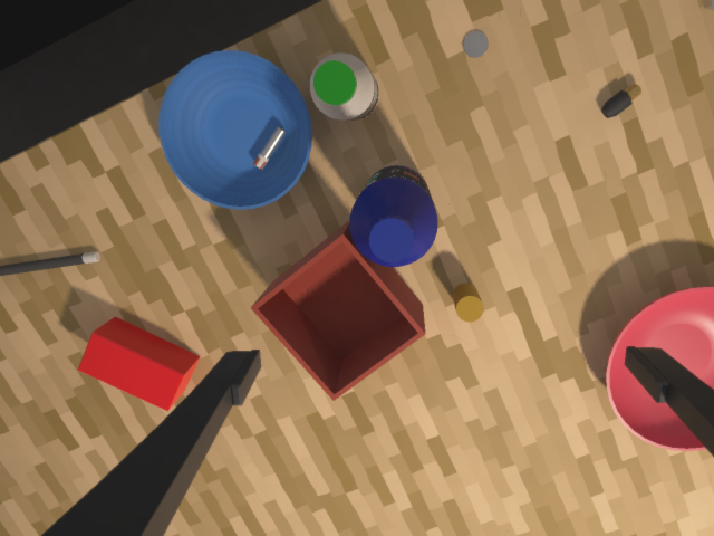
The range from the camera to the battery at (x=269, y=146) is 21.4 in.
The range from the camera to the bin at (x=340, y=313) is 23.4 in.
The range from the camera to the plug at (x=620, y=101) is 19.8 in.
